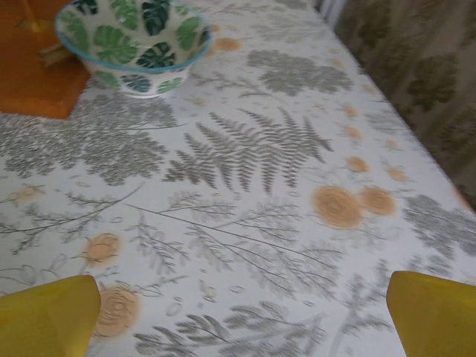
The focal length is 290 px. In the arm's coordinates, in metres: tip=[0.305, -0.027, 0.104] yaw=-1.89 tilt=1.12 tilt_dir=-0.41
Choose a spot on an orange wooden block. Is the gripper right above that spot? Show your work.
Orange wooden block: at (35, 89)
Going straight down, the gripper lands at: (215, 340)
Offset right in the image ≈ -0.152 m
Offset up in the image ≈ 0.169 m
Image right, in the arm's axes = (cos(yaw), sin(yaw)) = (cos(-1.89), sin(-1.89)) = (-0.314, -0.949)
Image up, in the arm's axes = (-sin(yaw), cos(yaw)) = (0.949, -0.314)
Move = offset right × image right + offset up × image up = -0.152 × (-0.314, -0.949) + 0.169 × (0.949, -0.314) = (0.208, 0.091) m
New position = tip + move = (0.305, -0.027) + (0.208, 0.091) = (0.513, 0.064) m
Length of the move = √(0.208² + 0.091²) = 0.227 m
Lined up (within 0.02 m)? 0.227 ≥ 0.02, so no
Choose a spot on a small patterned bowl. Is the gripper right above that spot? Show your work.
Small patterned bowl: at (139, 46)
Going straight down, the gripper lands at: (215, 340)
Offset right in the image ≈ -0.088 m
Offset up in the image ≈ 0.254 m
Image right, in the arm's axes = (cos(yaw), sin(yaw)) = (cos(-1.89), sin(-1.89)) = (-0.314, -0.949)
Image up, in the arm's axes = (-sin(yaw), cos(yaw)) = (0.949, -0.314)
Move = offset right × image right + offset up × image up = -0.088 × (-0.314, -0.949) + 0.254 × (0.949, -0.314) = (0.269, 0.004) m
New position = tip + move = (0.305, -0.027) + (0.269, 0.004) = (0.574, -0.023) m
Length of the move = √(0.269² + 0.004²) = 0.269 m
Lined up (within 0.02 m)? 0.269 ≥ 0.02, so no
